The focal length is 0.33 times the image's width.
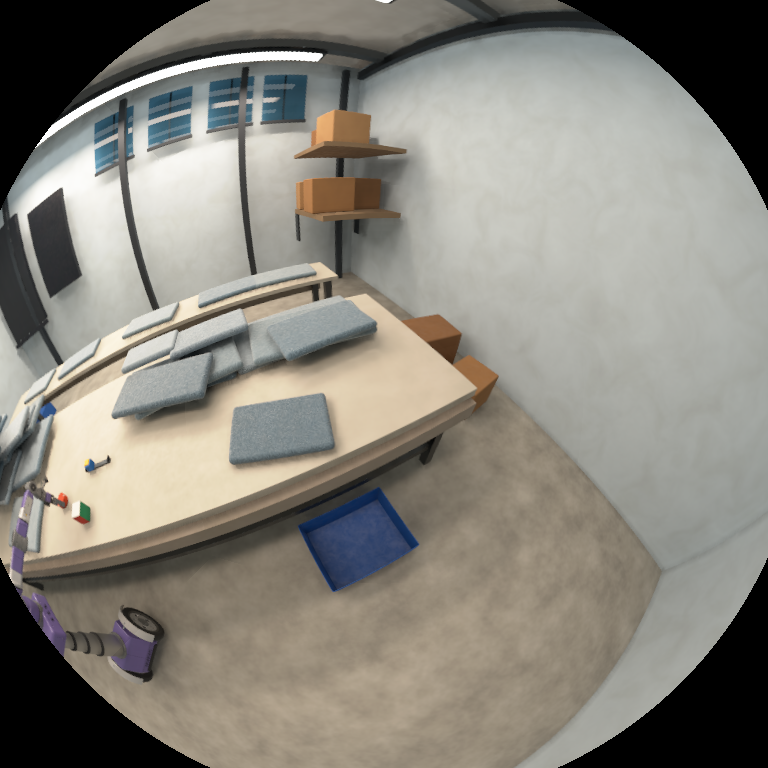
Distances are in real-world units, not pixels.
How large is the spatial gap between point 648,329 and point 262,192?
16.084ft

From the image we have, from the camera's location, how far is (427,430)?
3.995 ft

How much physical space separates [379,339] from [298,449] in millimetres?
912

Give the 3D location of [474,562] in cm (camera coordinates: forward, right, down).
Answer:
(137.3, 62.4, 123.1)

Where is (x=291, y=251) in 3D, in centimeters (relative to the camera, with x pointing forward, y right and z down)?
(381.8, -161.4, -231.2)

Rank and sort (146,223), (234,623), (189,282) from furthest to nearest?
(189,282), (146,223), (234,623)

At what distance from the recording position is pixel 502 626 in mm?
1003

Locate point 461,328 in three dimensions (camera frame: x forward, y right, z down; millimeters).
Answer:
(2829, 906, -649)

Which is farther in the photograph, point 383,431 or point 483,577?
point 483,577

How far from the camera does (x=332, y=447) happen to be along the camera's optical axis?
1.02 meters

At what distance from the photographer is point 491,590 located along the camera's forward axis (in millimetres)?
1212

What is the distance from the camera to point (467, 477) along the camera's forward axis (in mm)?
1862

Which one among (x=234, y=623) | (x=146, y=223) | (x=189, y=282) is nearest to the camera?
(x=234, y=623)

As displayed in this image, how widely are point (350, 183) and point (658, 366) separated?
3.57 m

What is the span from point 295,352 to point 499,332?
2015mm

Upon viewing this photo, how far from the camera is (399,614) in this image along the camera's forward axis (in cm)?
111.9

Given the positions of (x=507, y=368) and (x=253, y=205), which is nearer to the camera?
(x=507, y=368)

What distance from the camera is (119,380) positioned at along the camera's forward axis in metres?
1.17

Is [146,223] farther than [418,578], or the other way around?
[146,223]

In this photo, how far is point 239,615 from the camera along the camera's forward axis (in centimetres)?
95.6

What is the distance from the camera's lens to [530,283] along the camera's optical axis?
6.097 ft

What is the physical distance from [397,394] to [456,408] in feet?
1.10

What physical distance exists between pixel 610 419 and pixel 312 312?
8.172 feet
